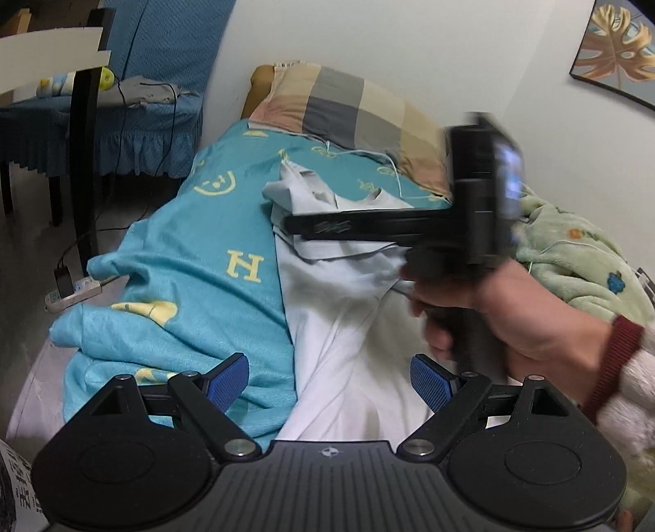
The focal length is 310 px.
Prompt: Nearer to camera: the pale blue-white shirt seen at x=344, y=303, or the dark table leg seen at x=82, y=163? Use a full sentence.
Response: Of the dark table leg seen at x=82, y=163 and the pale blue-white shirt seen at x=344, y=303, the one nearer the lens is the pale blue-white shirt.

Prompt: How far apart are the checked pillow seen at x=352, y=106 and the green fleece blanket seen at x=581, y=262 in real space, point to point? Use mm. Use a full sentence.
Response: The actual distance between the checked pillow seen at x=352, y=106 and the green fleece blanket seen at x=581, y=262 is close to 832 millimeters.

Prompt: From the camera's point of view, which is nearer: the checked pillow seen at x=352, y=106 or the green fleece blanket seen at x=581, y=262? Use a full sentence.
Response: Looking at the checked pillow seen at x=352, y=106 and the green fleece blanket seen at x=581, y=262, the camera sits closer to the green fleece blanket.

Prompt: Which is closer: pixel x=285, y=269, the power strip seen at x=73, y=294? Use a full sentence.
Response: Between pixel x=285, y=269 and the power strip seen at x=73, y=294, the one closer to the camera is pixel x=285, y=269.

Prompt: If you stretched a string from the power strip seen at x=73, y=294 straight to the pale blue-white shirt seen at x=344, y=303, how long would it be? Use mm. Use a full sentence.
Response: distance from the power strip seen at x=73, y=294 to the pale blue-white shirt seen at x=344, y=303 is roughly 731 millimeters

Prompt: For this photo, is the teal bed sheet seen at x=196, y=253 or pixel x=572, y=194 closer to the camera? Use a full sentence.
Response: Looking at the teal bed sheet seen at x=196, y=253 and pixel x=572, y=194, what sits nearer the lens is the teal bed sheet seen at x=196, y=253.

